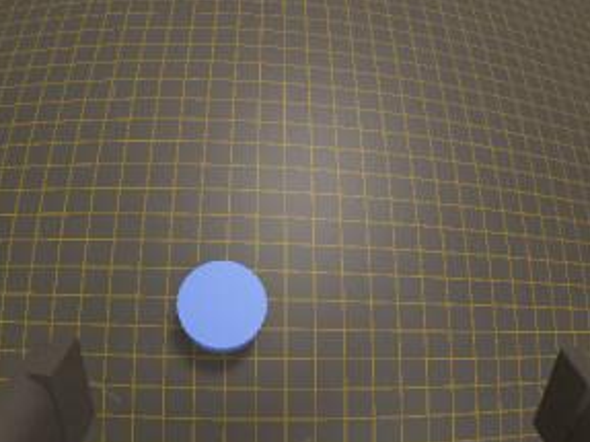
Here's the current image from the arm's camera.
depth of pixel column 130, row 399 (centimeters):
20.8
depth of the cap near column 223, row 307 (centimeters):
21.2
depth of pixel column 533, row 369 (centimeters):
24.3
